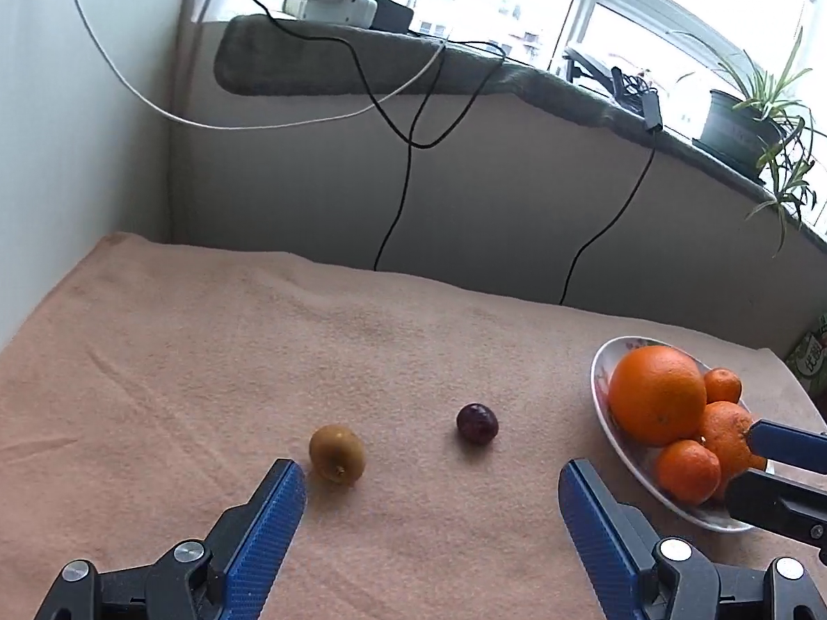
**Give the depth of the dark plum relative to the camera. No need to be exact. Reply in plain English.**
Close to 24 centimetres.

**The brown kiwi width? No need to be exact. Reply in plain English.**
It measures about 3 centimetres.

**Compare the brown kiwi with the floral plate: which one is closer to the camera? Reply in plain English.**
The closer one is the brown kiwi.

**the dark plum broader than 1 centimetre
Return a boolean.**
true

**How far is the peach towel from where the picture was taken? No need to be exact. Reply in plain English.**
It's about 21 centimetres away.

